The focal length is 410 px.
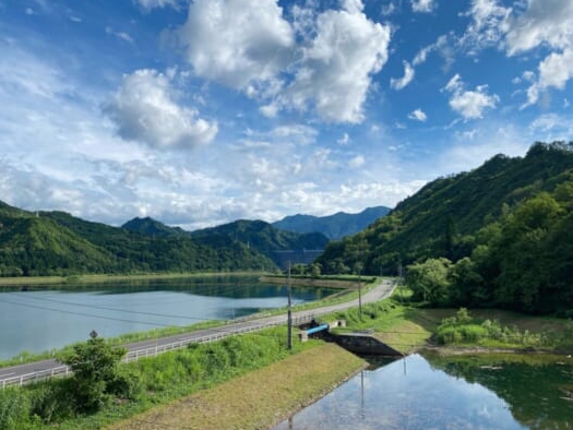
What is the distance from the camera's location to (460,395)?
100ft

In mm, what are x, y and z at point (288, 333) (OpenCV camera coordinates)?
(211, 11098, 38309)

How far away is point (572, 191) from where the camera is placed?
64.9 metres

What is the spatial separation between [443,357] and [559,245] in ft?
84.9

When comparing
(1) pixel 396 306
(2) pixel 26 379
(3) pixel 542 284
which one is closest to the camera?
(2) pixel 26 379

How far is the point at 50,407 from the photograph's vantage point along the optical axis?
19735 mm

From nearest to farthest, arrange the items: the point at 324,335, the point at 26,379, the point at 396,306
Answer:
the point at 26,379, the point at 324,335, the point at 396,306

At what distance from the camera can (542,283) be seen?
184 ft

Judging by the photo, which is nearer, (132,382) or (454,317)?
(132,382)

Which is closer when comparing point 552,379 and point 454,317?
point 552,379

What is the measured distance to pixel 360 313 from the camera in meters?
55.3

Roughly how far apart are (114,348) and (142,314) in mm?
58630

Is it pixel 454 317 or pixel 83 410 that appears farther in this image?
pixel 454 317

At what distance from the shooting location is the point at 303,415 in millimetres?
26073

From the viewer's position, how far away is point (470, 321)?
56.0 metres

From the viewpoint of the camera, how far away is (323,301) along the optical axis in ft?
247

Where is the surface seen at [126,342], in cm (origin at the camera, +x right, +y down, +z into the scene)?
(-1391, 1105, 3570)

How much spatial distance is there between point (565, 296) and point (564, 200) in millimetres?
20602

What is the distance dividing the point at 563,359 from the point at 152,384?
133 ft

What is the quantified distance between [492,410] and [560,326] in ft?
99.6

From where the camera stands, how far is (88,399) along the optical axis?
20906mm

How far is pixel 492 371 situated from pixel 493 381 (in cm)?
364

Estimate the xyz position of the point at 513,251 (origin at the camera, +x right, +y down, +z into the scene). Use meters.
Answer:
(34.68, 5.61, 62.16)
